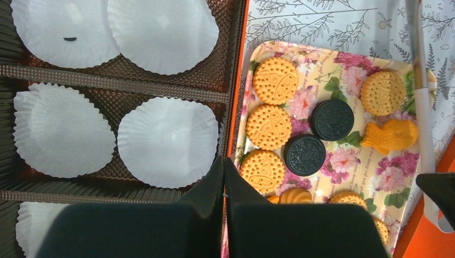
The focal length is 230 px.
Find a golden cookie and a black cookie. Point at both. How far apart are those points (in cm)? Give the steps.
Golden cookie: at (275, 79), depth ~ 23.4 cm
Black cookie: at (303, 153), depth ~ 24.6 cm
Gap across the image ~ 8.3 cm
Depth gap = 24.6 - 23.4 = 1.2 cm
Total distance = sqrt(gap across the image**2 + depth gap**2) = sqrt(8.3**2 + 1.2**2) = 8.4 cm
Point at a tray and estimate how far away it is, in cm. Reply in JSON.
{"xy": [330, 69], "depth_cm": 25.0}
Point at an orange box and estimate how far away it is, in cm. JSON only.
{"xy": [424, 242], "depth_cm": 29.9}
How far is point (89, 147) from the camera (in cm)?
23.3
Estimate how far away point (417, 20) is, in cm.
24.3
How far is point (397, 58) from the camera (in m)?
0.260
